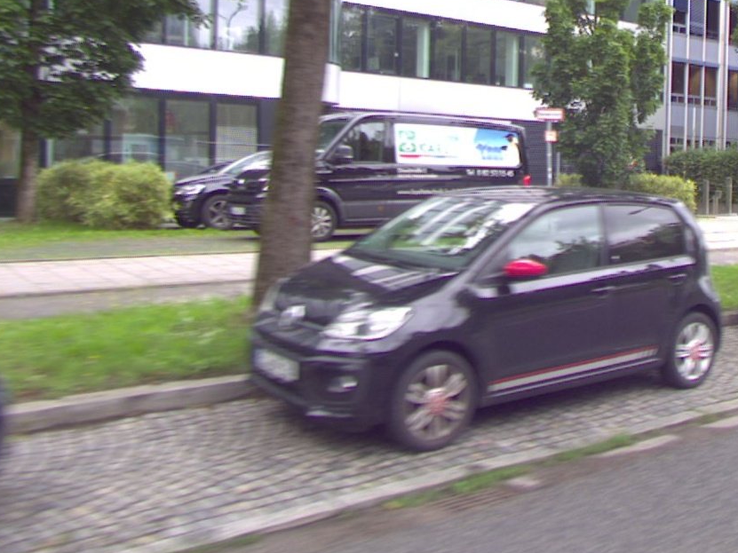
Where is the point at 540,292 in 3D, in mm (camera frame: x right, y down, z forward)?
(1081, 103, 5487)

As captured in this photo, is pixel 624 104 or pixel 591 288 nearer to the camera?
pixel 591 288

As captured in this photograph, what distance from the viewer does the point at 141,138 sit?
82.9 feet

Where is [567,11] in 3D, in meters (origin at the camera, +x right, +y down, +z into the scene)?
(6.09, -7.88, 26.14)

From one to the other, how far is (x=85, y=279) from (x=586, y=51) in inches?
795

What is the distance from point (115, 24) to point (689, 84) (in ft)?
99.6

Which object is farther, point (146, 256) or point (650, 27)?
point (650, 27)

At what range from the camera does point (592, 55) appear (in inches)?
1026

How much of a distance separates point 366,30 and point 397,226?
24.5 metres

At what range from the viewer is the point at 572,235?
6.31 metres

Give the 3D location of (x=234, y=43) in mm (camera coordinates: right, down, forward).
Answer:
(-4549, -7711, 30860)

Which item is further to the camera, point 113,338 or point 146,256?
point 146,256

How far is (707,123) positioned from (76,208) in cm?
3001

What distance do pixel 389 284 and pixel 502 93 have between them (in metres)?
28.8

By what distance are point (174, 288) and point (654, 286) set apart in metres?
5.50

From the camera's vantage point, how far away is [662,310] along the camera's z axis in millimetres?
6135

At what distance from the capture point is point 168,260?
1176 cm

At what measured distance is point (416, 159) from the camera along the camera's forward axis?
52.7 feet

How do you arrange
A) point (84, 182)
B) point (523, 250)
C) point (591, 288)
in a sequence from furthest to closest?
point (84, 182) > point (523, 250) > point (591, 288)

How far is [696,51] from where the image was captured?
3847 cm

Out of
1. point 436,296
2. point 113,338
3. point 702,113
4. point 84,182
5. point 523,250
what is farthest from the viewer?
point 702,113

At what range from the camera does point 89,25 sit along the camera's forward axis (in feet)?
65.8

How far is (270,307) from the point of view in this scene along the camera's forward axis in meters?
5.87
